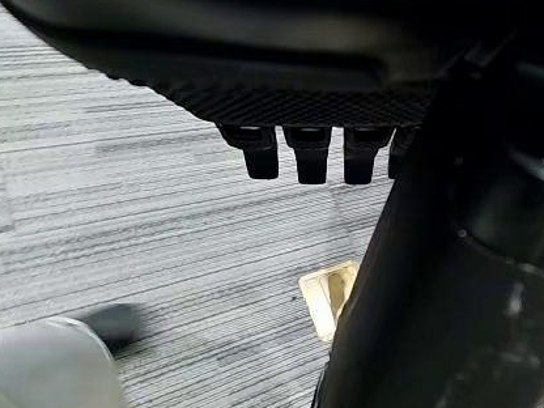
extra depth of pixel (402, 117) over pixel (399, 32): 3.2 centimeters
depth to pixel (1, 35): 73.5 centimeters
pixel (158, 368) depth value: 58.0 centimeters
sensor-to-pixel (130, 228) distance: 64.7 centimeters
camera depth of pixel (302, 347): 62.3 centimeters
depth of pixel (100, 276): 61.4 centimeters
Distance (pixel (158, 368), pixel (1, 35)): 59.0 centimeters
